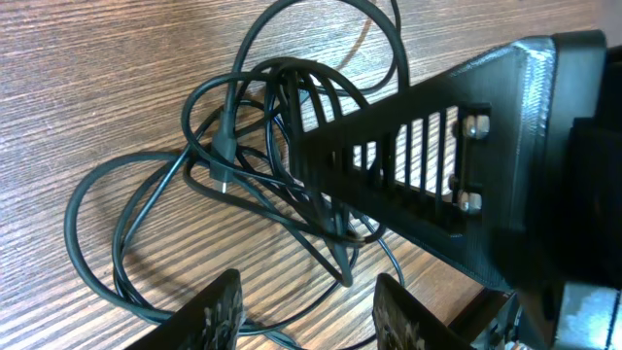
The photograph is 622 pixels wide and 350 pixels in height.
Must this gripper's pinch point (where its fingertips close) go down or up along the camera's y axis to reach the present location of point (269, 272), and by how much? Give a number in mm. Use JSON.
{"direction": "down", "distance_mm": 26}

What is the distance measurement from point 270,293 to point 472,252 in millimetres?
141

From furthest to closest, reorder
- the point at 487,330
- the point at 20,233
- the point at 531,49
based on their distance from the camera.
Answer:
1. the point at 487,330
2. the point at 20,233
3. the point at 531,49

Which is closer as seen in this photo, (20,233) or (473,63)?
(473,63)

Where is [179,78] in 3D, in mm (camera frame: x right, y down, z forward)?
(-64, -47, 151)

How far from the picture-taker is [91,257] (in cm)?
14.3

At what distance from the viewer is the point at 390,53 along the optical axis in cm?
22.1

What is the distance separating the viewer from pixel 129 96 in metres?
0.141

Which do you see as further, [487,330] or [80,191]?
[487,330]

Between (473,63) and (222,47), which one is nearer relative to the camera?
(473,63)

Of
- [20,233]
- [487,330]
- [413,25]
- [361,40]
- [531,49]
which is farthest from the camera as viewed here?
[487,330]

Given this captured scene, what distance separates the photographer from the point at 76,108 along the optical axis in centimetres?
13.2

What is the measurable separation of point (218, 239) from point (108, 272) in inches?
2.08

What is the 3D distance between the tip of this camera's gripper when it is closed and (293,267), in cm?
11.3

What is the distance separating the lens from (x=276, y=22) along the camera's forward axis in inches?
6.83

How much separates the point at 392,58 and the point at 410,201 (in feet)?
0.496

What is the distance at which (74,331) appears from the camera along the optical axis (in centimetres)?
14.4

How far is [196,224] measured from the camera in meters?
0.167

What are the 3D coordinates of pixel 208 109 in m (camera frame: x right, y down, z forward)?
(-0.053, -0.034, 0.161)

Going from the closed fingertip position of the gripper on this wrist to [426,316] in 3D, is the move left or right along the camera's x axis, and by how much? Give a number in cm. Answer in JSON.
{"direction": "right", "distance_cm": 2.5}

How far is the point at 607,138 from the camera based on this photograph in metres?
0.069

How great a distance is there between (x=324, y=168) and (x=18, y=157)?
0.399 ft

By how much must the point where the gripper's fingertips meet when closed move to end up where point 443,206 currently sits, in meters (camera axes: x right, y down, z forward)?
(0.045, -0.023, 0.010)

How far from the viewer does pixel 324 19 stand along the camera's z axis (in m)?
0.189

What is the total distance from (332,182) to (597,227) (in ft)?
0.234

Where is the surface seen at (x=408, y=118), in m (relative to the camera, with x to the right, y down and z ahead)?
(0.028, -0.017, 0.092)
